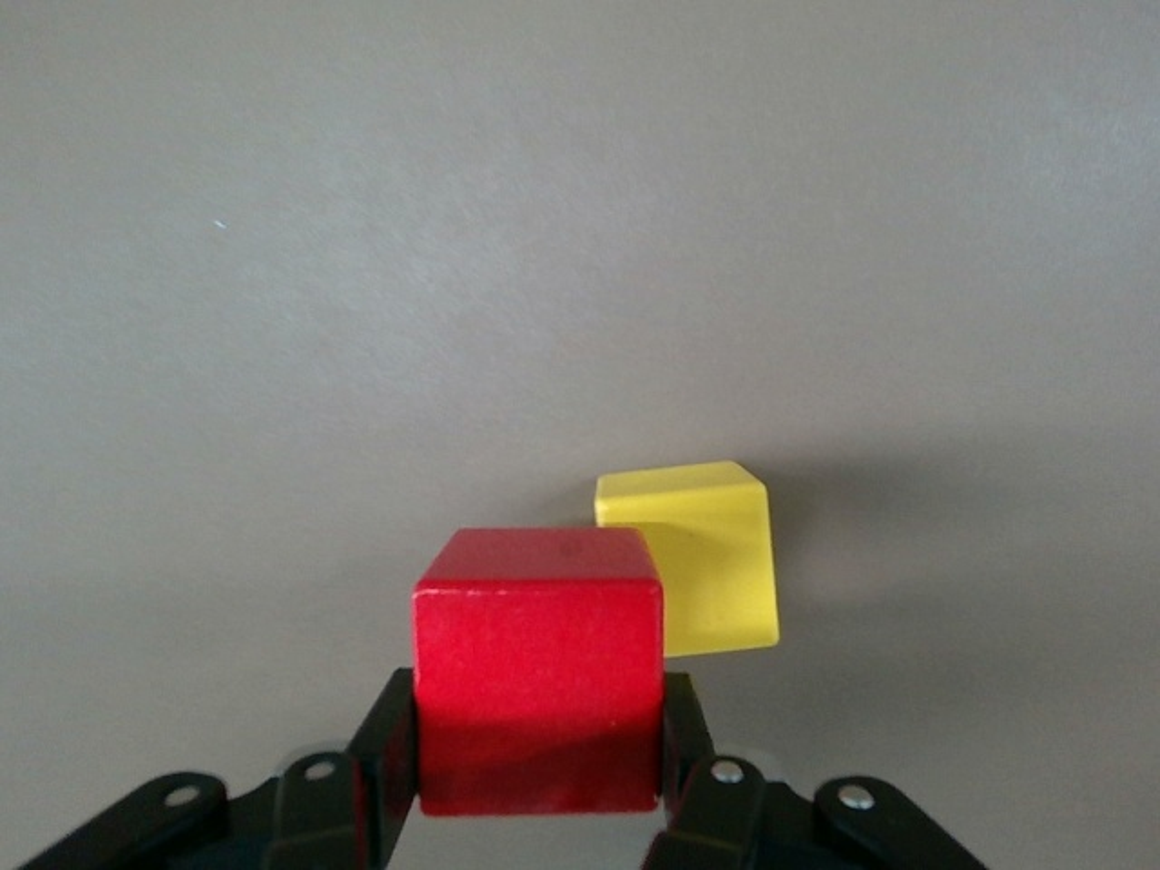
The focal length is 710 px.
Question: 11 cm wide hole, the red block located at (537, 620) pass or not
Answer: Yes.

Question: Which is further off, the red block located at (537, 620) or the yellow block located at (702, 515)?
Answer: That would be the yellow block.

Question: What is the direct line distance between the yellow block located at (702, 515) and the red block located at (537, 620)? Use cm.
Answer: approx 8.0 cm

